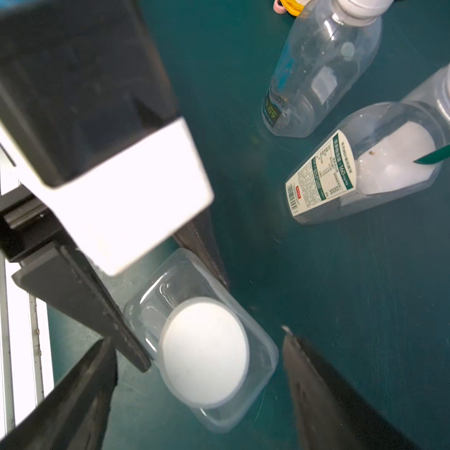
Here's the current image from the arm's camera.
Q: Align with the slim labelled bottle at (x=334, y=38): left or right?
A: right
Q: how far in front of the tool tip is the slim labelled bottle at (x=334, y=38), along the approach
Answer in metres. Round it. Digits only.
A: 0.16
